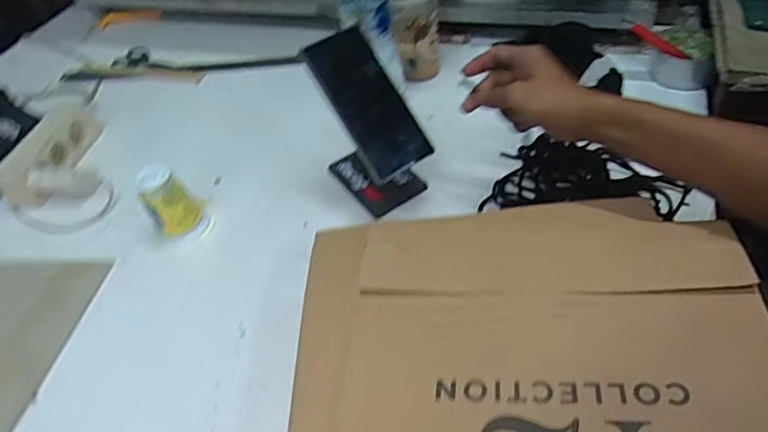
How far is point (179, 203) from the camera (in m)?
0.618
